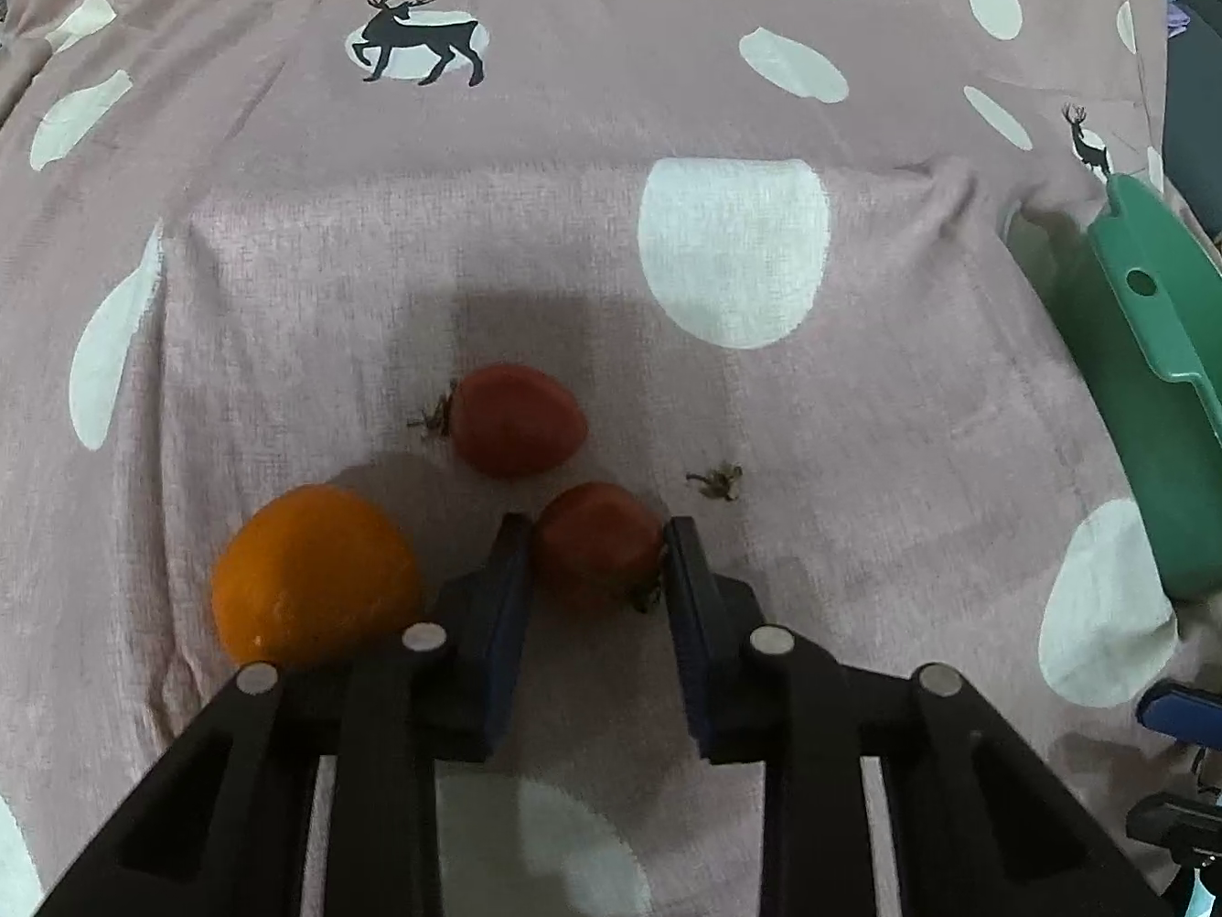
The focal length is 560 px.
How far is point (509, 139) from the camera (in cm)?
18.3
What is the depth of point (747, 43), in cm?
26.1
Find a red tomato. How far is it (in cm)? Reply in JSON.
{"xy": [598, 541], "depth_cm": 10.6}
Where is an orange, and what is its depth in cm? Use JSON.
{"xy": [316, 586], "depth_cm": 8.0}
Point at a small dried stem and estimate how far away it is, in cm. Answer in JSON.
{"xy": [717, 481], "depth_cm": 14.1}
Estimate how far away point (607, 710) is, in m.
0.11
